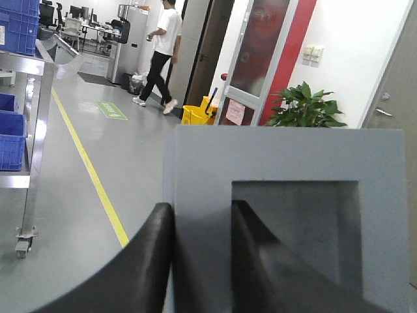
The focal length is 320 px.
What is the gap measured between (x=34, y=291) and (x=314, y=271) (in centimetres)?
152.3

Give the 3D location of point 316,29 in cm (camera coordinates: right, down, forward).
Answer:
(102.5, -102.1, 289.9)

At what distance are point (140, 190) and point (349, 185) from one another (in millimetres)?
2329

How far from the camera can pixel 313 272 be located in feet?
0.259

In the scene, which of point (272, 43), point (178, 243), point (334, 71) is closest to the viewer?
point (178, 243)

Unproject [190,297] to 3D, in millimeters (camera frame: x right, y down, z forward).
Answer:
(-4, 51, 107)

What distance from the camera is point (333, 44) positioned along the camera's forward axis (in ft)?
8.984

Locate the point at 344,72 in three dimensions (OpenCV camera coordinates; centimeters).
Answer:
(116.5, -58.4, 263.7)

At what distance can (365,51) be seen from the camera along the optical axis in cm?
251.6

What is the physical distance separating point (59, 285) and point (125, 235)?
0.492m

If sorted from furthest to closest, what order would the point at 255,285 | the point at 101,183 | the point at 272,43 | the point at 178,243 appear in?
the point at 272,43 > the point at 101,183 > the point at 178,243 > the point at 255,285

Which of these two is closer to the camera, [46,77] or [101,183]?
[46,77]

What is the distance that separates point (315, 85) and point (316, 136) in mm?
2942

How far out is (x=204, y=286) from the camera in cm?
10.8

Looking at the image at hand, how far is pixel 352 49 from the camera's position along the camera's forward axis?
2.599 m

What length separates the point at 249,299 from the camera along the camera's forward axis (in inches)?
3.66

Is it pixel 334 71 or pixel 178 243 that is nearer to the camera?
pixel 178 243

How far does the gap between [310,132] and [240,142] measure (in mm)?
27

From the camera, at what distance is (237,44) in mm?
3451

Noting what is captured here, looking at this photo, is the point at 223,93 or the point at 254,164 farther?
the point at 223,93

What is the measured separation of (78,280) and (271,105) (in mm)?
2273

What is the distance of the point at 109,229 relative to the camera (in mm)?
1823

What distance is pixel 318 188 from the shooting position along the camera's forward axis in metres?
0.130
